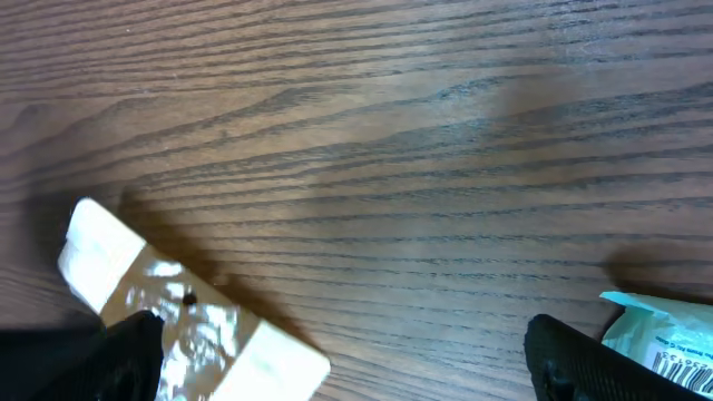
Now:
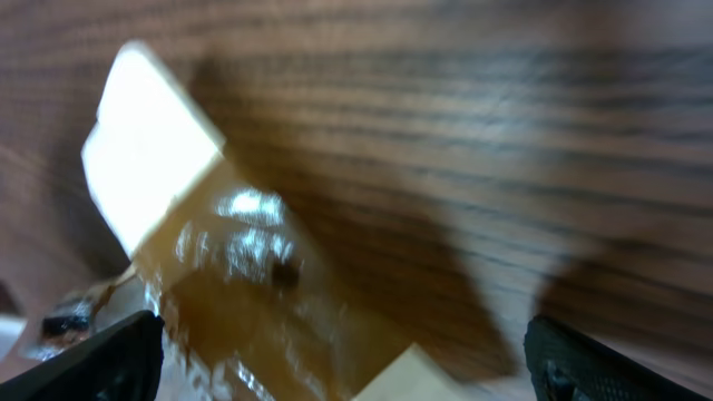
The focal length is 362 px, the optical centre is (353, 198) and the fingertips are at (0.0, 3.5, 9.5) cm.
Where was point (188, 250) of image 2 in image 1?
[134, 299]
